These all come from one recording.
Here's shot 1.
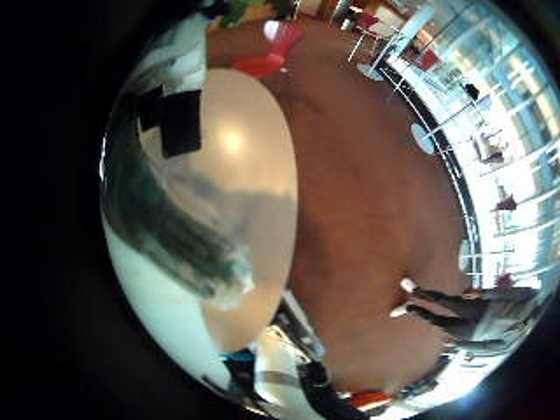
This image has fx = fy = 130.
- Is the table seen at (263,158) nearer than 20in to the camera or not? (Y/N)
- Y.
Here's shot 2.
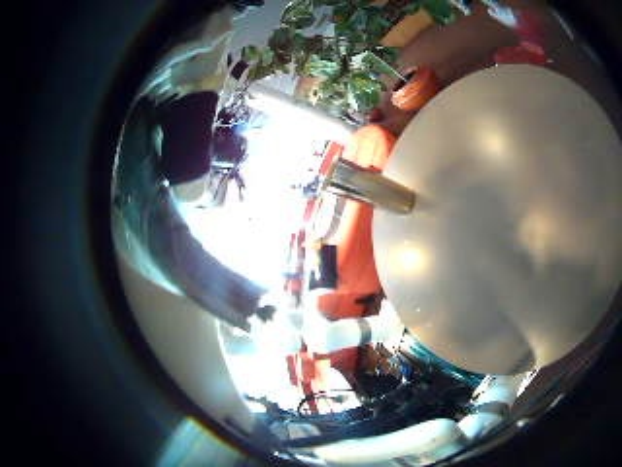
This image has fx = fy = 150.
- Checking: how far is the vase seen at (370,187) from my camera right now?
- About 15.1in.
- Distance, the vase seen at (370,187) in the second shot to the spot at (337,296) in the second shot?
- About 55.1in.
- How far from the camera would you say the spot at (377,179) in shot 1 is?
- About 51.8in.
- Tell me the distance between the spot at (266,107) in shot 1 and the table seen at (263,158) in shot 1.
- About 5.6in.
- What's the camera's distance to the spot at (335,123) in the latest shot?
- About 102.1in.
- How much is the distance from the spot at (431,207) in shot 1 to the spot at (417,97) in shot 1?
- About 88.6in.
